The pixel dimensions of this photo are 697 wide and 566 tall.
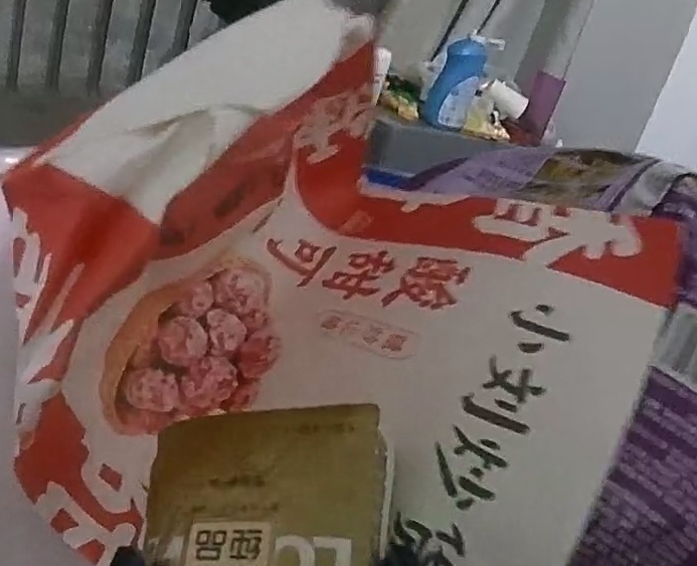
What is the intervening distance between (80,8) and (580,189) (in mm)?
2155

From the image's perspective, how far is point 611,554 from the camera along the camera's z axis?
138 millimetres

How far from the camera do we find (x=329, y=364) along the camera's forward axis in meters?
0.179

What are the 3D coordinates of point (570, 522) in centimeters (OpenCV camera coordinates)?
(5.6, 5.5, 13.7)

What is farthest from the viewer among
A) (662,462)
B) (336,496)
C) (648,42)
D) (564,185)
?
(648,42)

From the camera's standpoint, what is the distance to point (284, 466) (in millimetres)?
121

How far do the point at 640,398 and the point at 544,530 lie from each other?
4.4 cm

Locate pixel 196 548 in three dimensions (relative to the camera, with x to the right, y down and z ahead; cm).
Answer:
(-3.0, 5.2, 11.1)

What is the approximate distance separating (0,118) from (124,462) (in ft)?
6.215

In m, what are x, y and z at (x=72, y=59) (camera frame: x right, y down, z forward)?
(-0.930, -0.843, 1.963)

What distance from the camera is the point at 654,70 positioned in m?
1.229

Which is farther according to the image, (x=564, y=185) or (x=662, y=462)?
(x=564, y=185)

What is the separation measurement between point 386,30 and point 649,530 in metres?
1.312

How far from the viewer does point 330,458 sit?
0.121 m

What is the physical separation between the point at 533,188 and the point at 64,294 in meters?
0.164

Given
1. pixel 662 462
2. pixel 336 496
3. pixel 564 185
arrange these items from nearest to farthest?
pixel 336 496
pixel 662 462
pixel 564 185

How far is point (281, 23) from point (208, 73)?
28 mm

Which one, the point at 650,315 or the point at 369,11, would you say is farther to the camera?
the point at 369,11

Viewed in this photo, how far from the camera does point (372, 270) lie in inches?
8.00

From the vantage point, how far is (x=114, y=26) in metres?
1.976

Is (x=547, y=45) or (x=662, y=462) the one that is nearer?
(x=662, y=462)

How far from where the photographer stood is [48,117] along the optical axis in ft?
5.728

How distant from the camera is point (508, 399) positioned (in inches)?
6.18
